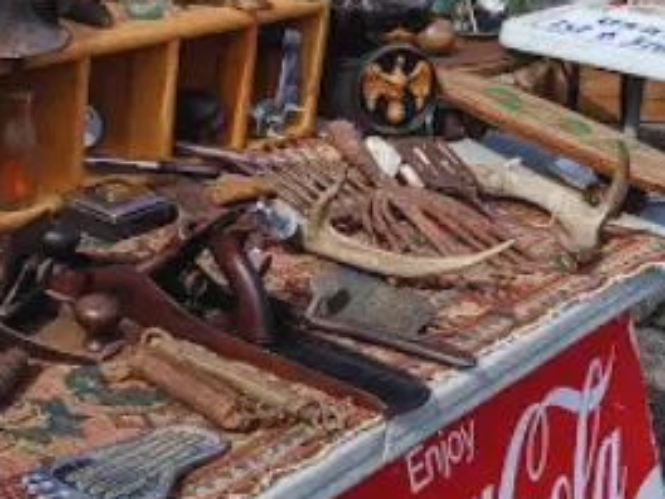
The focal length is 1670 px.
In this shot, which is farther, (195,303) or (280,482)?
(195,303)

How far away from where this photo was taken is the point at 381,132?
389 centimetres

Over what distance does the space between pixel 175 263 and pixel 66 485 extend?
25.1 inches

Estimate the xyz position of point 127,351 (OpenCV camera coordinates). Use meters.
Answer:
(-0.31, 0.16, 2.57)

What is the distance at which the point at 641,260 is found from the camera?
126 inches

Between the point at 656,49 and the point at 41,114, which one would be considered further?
the point at 656,49

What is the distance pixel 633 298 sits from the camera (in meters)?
3.12

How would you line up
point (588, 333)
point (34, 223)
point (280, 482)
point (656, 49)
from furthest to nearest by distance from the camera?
point (656, 49), point (588, 333), point (34, 223), point (280, 482)

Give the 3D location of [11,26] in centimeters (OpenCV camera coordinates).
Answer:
(-57, -39, 295)

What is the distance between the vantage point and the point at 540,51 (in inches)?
170

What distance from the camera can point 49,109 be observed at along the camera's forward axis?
3143mm

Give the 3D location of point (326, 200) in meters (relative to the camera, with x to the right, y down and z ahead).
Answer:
(-0.01, -0.09, 3.12)

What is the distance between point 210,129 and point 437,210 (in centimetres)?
58

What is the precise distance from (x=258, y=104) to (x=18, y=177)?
766mm

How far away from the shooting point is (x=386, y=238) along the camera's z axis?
3152 mm

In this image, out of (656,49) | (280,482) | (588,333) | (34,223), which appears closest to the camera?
(280,482)

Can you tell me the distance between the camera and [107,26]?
10.7ft

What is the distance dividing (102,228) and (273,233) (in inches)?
13.9

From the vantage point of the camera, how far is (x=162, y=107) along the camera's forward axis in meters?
3.38

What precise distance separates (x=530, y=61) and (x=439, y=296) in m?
1.72

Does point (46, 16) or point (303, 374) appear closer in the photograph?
point (303, 374)

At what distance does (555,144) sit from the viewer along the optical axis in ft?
11.8

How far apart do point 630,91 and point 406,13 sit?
0.86 metres
